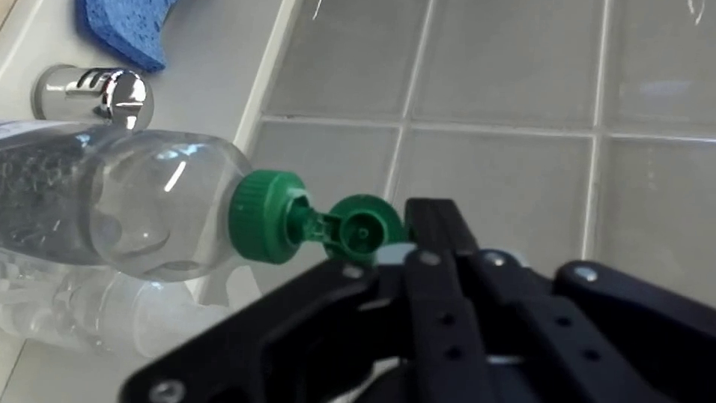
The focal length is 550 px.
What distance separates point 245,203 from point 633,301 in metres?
0.11

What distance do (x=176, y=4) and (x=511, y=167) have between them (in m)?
0.28

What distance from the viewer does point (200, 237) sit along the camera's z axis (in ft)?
0.56

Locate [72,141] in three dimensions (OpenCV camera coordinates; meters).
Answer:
(-0.096, -0.020, 0.179)

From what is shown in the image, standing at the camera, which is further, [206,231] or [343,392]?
[206,231]

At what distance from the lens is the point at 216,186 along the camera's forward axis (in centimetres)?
17.2

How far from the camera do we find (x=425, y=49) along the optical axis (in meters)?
0.34

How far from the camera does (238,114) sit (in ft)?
1.15

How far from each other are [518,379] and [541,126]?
0.742 ft

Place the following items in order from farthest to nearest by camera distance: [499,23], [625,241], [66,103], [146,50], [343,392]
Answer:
1. [146,50]
2. [499,23]
3. [66,103]
4. [625,241]
5. [343,392]

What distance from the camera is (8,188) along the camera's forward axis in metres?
0.18

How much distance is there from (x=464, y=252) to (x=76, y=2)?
312 millimetres

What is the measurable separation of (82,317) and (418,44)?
243mm

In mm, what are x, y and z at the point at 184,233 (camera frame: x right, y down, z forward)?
(-55, 10, 170)

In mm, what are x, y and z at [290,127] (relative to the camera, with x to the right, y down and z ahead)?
(-43, -47, 345)

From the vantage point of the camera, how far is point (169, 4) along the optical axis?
388mm

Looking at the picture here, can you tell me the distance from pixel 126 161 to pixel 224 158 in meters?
0.03

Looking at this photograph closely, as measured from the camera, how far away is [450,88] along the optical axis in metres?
0.32

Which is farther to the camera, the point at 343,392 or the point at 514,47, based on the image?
the point at 514,47

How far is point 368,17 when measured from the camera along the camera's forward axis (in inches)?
14.25

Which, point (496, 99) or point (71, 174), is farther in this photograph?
point (496, 99)

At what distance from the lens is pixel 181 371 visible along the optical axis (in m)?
0.09

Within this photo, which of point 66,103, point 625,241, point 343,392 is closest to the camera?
point 343,392
